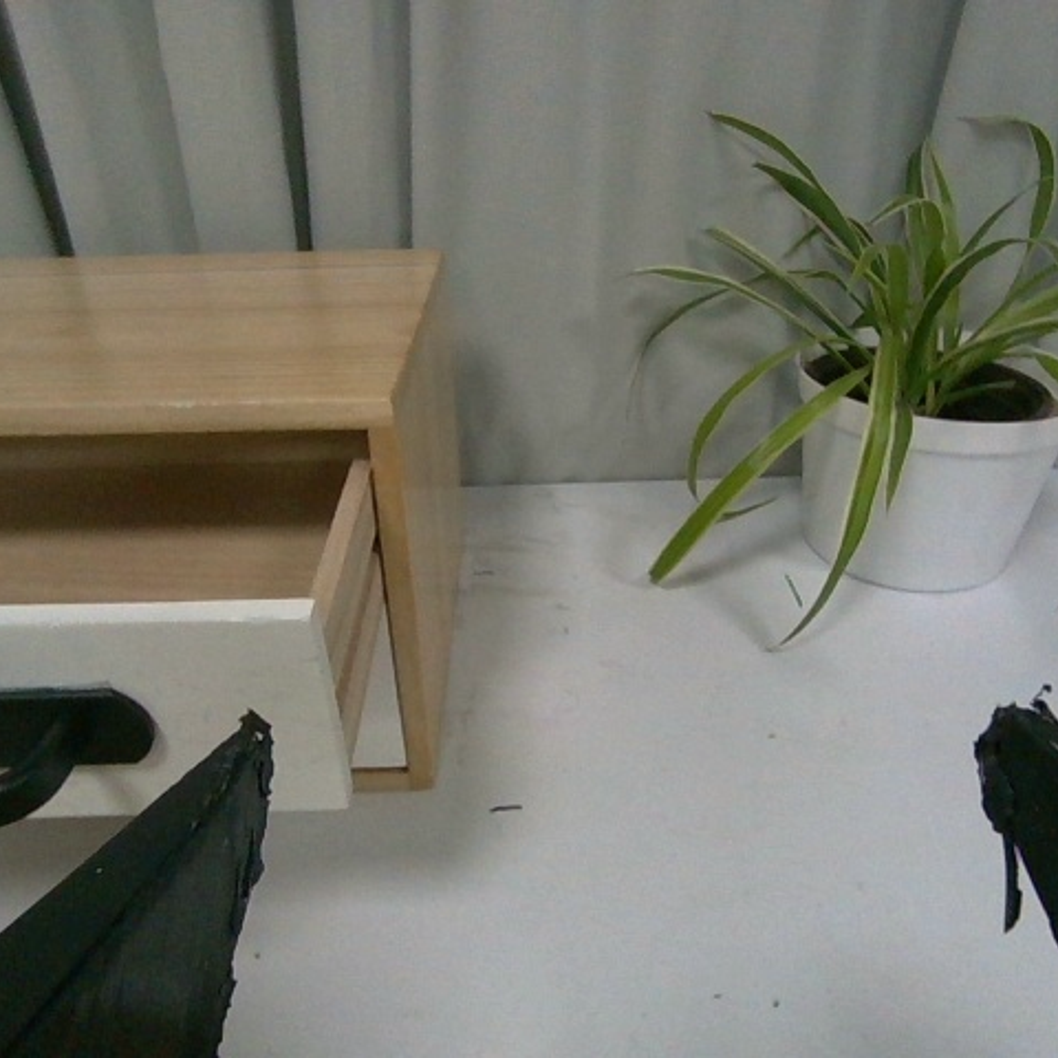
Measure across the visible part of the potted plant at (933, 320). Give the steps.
Physical size: about 27.4 cm
Edges: (932, 586), (935, 152)
Apparent size = sqrt((935 - 932)^2 + (586 - 152)^2) = 434 px
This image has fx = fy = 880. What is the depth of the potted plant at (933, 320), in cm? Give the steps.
Distance from the camera = focal length * physical size / apparent size = 880 * 27.4 / 434 = 55.6 cm
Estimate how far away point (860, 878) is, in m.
0.384
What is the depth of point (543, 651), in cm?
52.7
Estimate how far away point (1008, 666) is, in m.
0.501
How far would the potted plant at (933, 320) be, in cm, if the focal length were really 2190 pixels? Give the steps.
Distance from the camera = focal length * physical size / apparent size = 2190 * 27.4 / 434 = 138.3 cm
